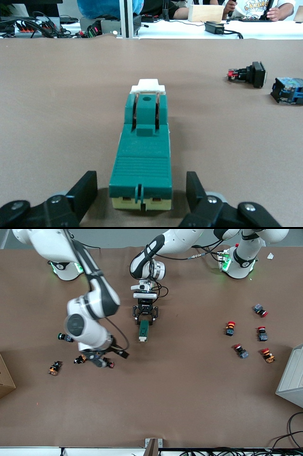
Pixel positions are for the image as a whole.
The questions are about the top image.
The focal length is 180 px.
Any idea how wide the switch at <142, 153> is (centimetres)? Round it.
It measures about 4 centimetres.
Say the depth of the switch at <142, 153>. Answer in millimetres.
145 millimetres, roughly.
